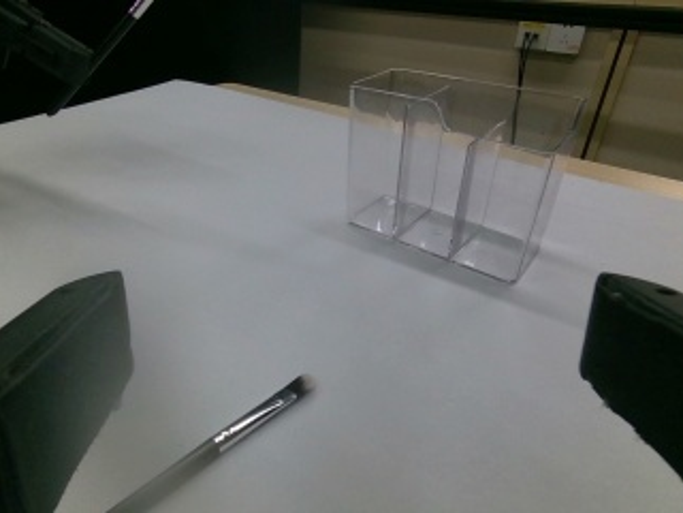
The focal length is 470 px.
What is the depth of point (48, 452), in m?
0.063
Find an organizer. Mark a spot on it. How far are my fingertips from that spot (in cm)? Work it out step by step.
Where the fingertips would meet: at (349, 282), depth ≈ 11.2 cm
Organizer: at (455, 144), depth ≈ 26.3 cm
Ahead = object depth − fingertip depth = 26.3 − 11.2 = 15.1 cm
Right of the fingertips ≈ 7.2 cm
Down from the fingertips ≈ -7.0 cm
Distance = √(ahead² + right² + down²) = √(15.1² + 7.2² + (-7.0)²) = 18.1 cm
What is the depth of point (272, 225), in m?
0.344
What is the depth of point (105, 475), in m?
0.183
